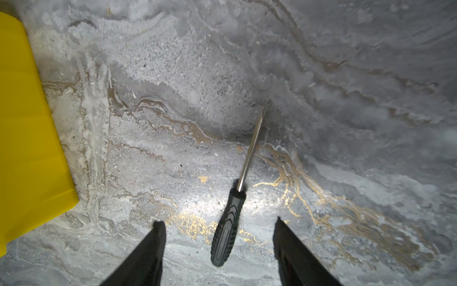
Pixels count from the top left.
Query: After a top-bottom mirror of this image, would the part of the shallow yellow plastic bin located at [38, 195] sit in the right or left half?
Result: Left.
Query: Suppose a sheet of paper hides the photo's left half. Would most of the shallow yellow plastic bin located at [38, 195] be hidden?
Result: Yes.
